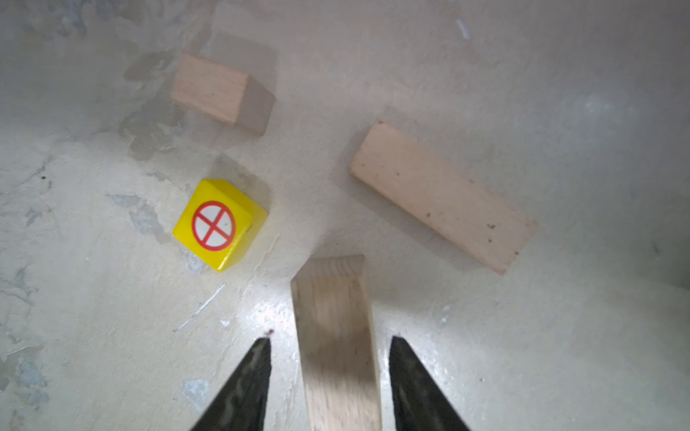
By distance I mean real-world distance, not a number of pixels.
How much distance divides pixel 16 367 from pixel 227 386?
0.20 meters

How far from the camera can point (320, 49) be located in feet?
0.41

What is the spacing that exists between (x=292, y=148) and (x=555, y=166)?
11.7 cm

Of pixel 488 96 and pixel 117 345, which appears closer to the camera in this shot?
pixel 488 96

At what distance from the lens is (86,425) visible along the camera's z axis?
0.16m

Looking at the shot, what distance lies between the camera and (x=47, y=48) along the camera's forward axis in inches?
5.42

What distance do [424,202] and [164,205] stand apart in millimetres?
131

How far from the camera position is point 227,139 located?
13.4cm

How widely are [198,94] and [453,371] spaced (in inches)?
6.29

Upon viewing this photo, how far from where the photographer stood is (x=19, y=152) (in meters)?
0.15

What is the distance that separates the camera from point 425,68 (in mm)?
122

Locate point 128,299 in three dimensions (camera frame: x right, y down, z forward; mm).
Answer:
(-121, 44, 149)

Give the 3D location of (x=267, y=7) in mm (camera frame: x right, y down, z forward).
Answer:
(-37, -93, 125)

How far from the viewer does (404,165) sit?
11.3 centimetres

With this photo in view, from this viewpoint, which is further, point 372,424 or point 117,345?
point 117,345

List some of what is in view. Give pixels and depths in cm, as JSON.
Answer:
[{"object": "tan brick", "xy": [335, 341], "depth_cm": 10.9}, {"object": "small tan cube", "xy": [219, 92], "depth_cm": 10.2}, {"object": "red-marked yellow cube", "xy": [215, 224], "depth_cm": 11.8}]

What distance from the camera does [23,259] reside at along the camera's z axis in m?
0.15
